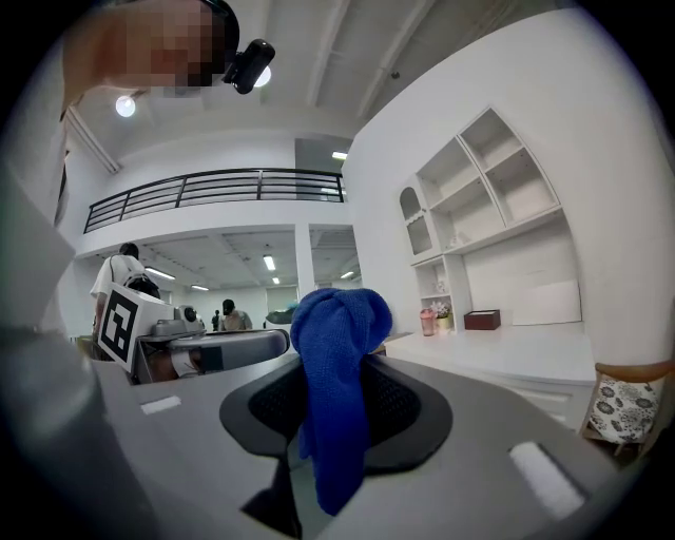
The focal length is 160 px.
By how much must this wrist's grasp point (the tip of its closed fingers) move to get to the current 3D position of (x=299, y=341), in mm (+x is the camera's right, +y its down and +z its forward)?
(-19, -11, -12)

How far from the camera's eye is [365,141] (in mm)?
2027

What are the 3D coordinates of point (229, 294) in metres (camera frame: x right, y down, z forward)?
(-3.957, 0.744, 4.963)

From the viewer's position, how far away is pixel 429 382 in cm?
6.1

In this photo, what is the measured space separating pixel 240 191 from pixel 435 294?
332.2 cm

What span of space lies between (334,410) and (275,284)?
550.6 centimetres

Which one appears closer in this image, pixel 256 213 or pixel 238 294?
pixel 256 213

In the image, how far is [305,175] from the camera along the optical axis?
2.97m

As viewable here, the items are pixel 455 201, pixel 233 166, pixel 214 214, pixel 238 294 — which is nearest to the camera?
pixel 455 201

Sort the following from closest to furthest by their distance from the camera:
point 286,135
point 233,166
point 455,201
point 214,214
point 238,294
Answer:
point 455,201, point 214,214, point 233,166, point 286,135, point 238,294

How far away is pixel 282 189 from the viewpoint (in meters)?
2.73

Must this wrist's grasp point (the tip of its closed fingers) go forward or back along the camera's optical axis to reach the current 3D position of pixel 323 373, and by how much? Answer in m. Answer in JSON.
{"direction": "back", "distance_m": 0.025}

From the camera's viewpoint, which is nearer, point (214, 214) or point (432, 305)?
point (432, 305)

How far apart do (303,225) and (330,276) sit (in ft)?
9.08

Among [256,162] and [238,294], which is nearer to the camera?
[256,162]

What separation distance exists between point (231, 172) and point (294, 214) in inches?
66.89

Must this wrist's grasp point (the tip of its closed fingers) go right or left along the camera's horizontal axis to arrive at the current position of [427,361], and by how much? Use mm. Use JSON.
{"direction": "right", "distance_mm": 412}

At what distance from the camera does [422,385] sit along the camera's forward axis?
60 mm

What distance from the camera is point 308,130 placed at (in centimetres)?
316.8

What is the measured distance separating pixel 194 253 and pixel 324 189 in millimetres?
3339

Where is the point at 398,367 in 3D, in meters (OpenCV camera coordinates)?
(0.032, 0.053, 0.080)

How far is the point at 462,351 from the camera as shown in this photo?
0.57 meters

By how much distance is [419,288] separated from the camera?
1.12m

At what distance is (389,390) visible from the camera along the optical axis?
7.1 centimetres

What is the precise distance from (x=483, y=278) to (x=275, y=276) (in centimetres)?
546.0

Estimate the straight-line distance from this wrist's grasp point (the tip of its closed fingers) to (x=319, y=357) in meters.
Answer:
0.02

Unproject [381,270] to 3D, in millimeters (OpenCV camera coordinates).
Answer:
(520, -42, 2003)
